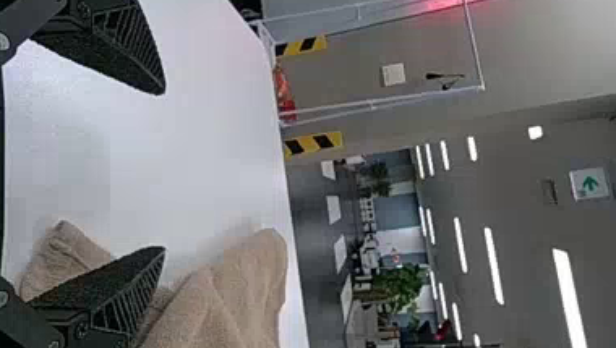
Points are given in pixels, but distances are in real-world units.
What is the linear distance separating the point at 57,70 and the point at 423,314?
1220.1 cm

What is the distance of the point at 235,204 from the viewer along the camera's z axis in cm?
40.7

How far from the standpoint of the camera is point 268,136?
22.21 inches

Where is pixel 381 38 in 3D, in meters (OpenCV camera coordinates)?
(0.447, -0.830, 2.135)

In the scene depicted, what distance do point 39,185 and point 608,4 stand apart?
2.613 m

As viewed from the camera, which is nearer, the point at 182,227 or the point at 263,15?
the point at 182,227

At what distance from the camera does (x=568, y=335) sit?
12.420ft

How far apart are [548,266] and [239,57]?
4628mm

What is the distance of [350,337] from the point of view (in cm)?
641.7

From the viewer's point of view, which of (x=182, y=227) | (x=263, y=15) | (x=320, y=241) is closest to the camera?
(x=182, y=227)

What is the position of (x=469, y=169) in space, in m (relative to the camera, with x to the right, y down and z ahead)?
(2.996, -0.092, 6.596)

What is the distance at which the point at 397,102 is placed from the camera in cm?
205.6

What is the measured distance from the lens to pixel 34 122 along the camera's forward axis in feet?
0.578

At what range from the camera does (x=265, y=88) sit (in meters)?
0.592

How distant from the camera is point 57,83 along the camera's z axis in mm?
194

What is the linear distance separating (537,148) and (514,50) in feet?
7.501

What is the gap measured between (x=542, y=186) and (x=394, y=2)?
2.932 metres

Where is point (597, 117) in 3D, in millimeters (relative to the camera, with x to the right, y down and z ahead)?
(2010, -396, 2469)

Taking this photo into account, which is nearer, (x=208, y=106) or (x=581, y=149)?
(x=208, y=106)

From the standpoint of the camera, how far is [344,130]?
2136 millimetres

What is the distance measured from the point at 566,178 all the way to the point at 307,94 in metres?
2.713

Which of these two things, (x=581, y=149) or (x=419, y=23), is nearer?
(x=419, y=23)

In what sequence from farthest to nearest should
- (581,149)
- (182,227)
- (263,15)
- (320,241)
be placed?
(320,241) → (581,149) → (263,15) → (182,227)
